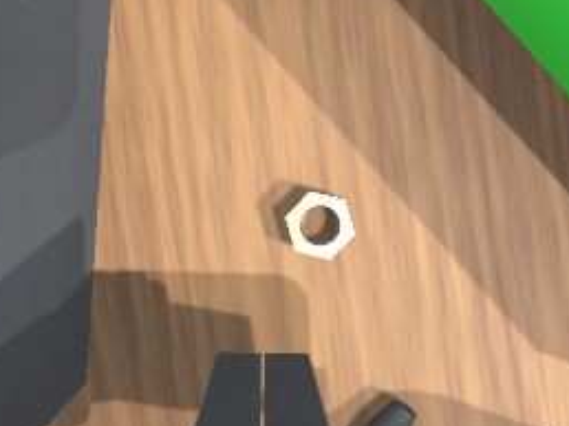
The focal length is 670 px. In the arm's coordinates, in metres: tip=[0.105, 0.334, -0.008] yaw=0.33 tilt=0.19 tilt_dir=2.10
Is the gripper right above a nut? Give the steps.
Nut: pixel (334, 239)
Going straight down, the gripper lands at: (264, 380)
Error right in the image ≈ 0.014 m
Error up in the image ≈ 0.032 m
Image right, in the arm's axes = (cos(yaw), sin(yaw)) = (cos(0.33), sin(0.33)) = (0.946, 0.324)
Image up, in the arm's axes = (-sin(yaw), cos(yaw)) = (-0.324, 0.946)
Move = error right × image right + error up × image up = 0.014 × (0.946, 0.324) + 0.032 × (-0.324, 0.946) = (0.003, 0.035) m
Target = tip + move = (0.105, 0.334) + (0.003, 0.035) = (0.108, 0.369) m
Distance to move = √(0.003² + 0.035²) = 0.035 m
Lined up (within 0.02 m)? 0.035 ≥ 0.02, so no
